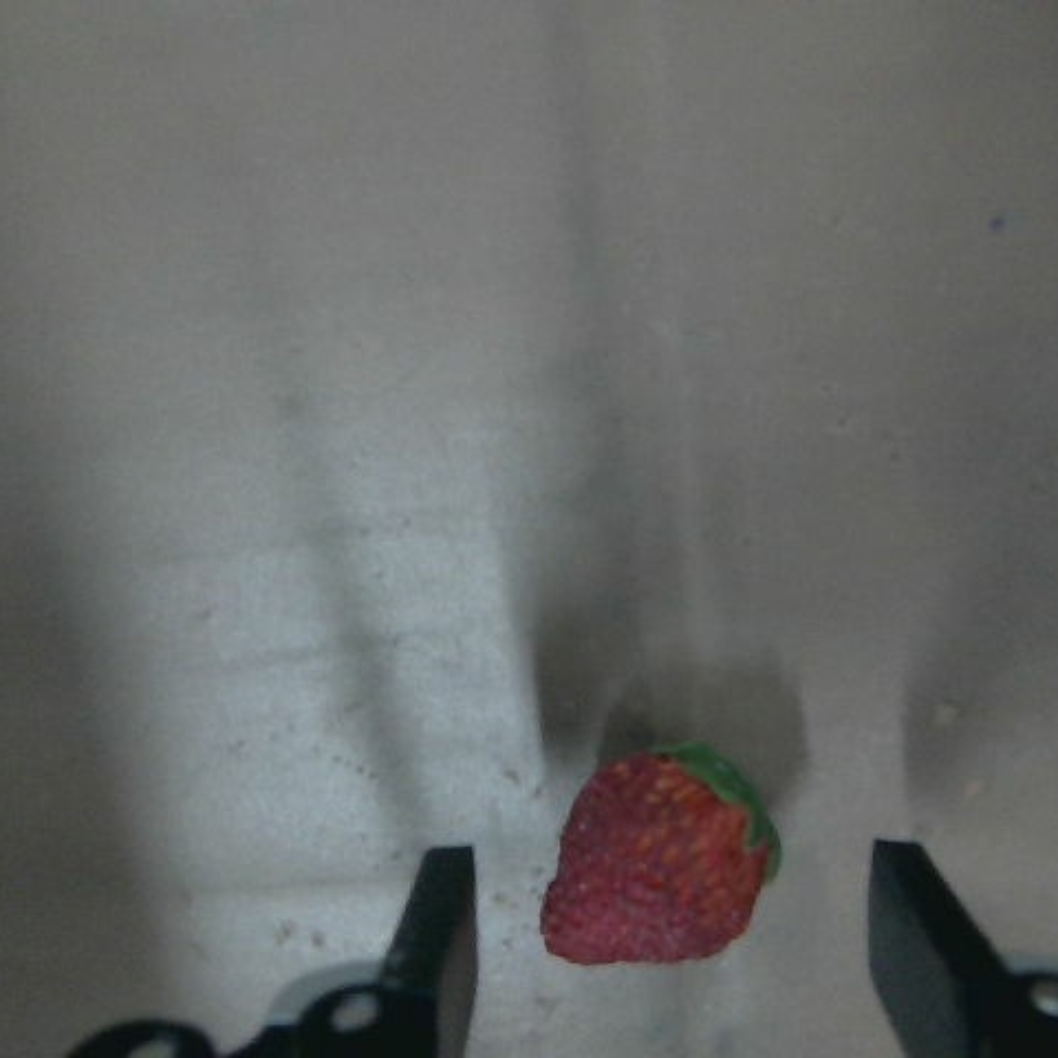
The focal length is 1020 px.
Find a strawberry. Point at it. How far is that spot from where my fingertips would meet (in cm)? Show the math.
Where the fingertips would meet: at (671, 901), depth ≈ 16.0 cm
Strawberry: at (671, 849), depth ≈ 15.9 cm
Forward = object depth − fingertip depth = 15.9 − 16.0 = -0.1 cm
Right of the fingertips ≈ 0.0 cm
Down from the fingertips ≈ -0.8 cm
Straight-line distance = √(forward² + right² + down²) = √((-0.1)² + 0.0² + (-0.8)²) = 0.8 cm
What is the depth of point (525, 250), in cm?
16.8
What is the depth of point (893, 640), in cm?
17.6
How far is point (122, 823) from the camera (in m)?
0.195
